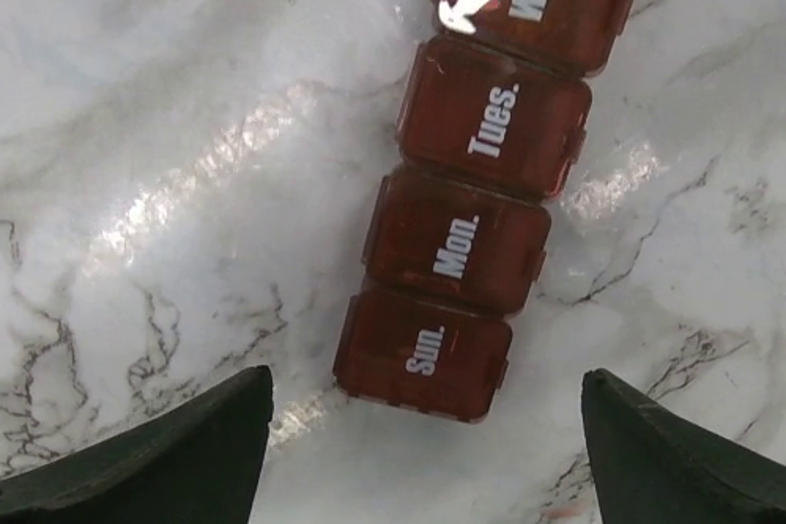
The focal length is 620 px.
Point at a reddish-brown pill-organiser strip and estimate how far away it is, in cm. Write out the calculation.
Position in the image: (498, 99)
Edges: (399, 132), (565, 177)
Size in the image = √((565 − 399)² + (177 − 132)²) = 172 px
Physical size ≈ 3.8 cm
Distance = focal length × physical size / size in the image = 620 × 3.8 / 172 = 13.7 cm
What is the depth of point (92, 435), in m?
0.169
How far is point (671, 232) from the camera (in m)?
0.170
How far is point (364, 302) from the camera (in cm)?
14.2
